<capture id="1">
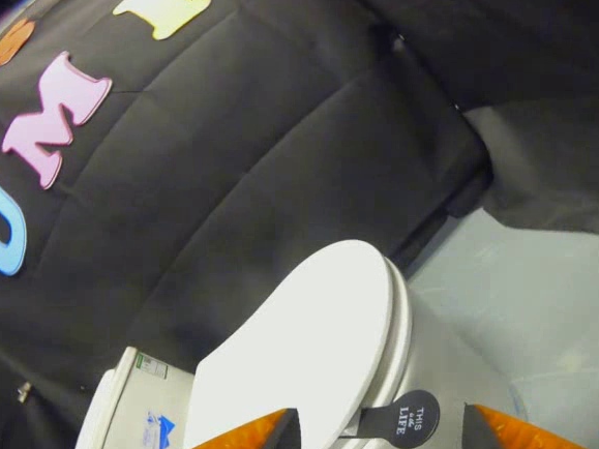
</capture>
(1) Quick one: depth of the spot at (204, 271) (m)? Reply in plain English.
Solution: That's 0.957 meters.
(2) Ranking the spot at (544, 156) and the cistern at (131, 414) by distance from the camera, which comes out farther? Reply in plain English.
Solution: I'd go with the spot at (544, 156).
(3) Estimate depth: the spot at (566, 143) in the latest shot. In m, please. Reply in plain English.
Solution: Looks like 0.603 meters.
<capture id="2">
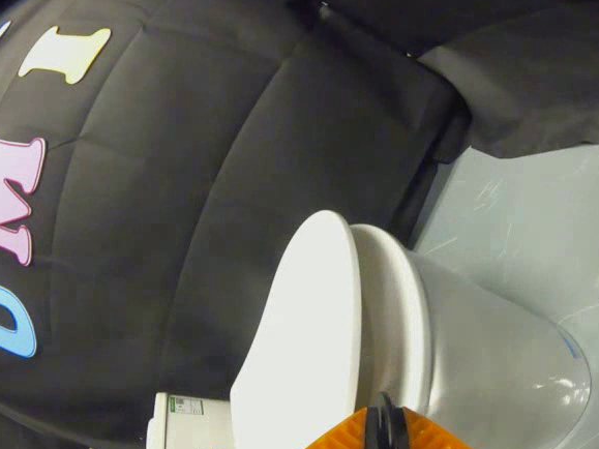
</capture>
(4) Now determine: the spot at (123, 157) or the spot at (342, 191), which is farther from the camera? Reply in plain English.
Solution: The spot at (342, 191) is the more distant one.
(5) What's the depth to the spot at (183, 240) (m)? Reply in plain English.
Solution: About 0.847 meters from the camera.
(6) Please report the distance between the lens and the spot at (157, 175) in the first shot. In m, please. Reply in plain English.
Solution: The camera is 0.835 meters from the spot at (157, 175) in the first shot.
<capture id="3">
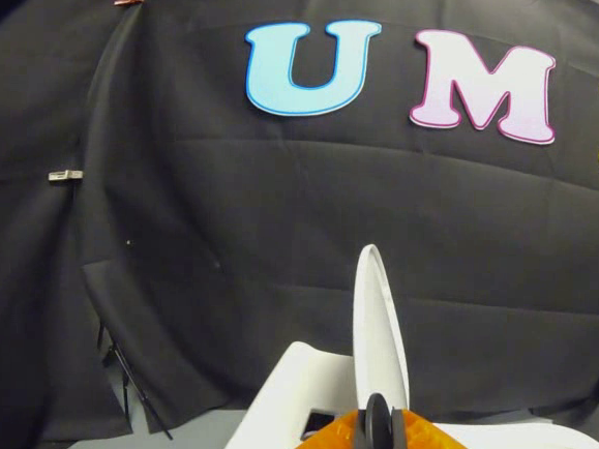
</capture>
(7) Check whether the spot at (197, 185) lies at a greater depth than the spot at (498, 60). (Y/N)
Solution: Y
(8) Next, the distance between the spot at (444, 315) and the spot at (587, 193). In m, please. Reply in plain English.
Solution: ~0.561 meters
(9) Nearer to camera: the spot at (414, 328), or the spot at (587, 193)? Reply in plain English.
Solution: The spot at (587, 193) is nearer.
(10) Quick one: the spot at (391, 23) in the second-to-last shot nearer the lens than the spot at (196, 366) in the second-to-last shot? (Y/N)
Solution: Y
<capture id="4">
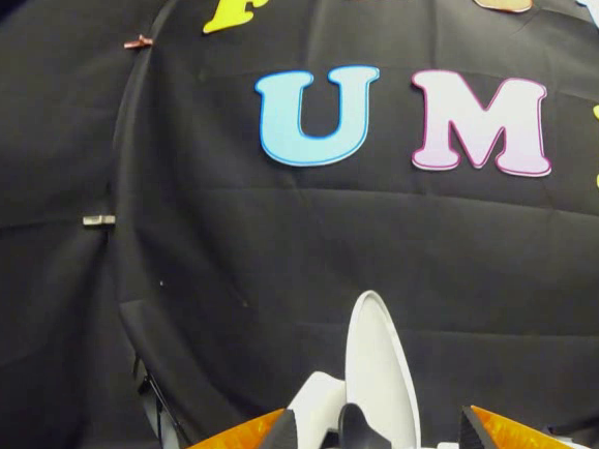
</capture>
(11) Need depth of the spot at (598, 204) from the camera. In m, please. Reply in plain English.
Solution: The spot at (598, 204) sits about 0.622 meters away.
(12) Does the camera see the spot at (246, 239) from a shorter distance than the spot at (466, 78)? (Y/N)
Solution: N
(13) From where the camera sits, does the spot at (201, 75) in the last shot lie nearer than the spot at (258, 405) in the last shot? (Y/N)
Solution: Y
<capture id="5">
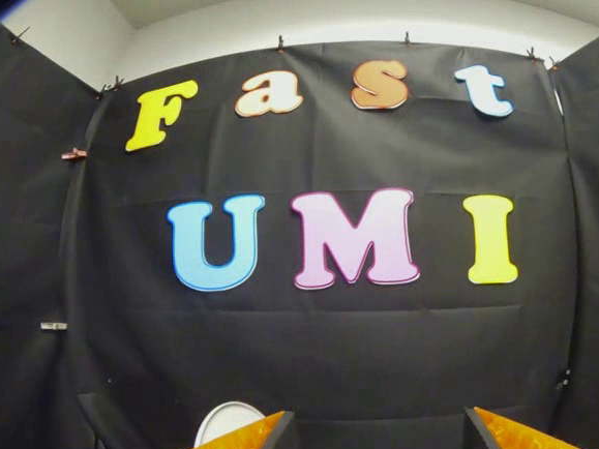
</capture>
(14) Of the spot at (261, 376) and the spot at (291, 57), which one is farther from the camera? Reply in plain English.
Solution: My answer is the spot at (291, 57).
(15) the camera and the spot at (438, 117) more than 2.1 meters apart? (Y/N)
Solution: N
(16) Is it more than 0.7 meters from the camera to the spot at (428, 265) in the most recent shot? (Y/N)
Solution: Y
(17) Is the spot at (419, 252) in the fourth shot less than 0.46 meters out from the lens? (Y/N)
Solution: N
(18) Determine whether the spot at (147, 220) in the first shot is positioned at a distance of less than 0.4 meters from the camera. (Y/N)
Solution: N
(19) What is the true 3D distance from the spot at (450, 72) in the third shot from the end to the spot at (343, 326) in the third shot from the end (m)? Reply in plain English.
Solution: ~0.829 meters
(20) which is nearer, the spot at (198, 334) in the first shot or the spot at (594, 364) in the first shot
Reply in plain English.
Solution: Closer: the spot at (594, 364) in the first shot
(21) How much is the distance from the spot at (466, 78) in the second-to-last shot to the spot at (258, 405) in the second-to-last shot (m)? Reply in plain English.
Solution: About 1.396 meters, straight-line.
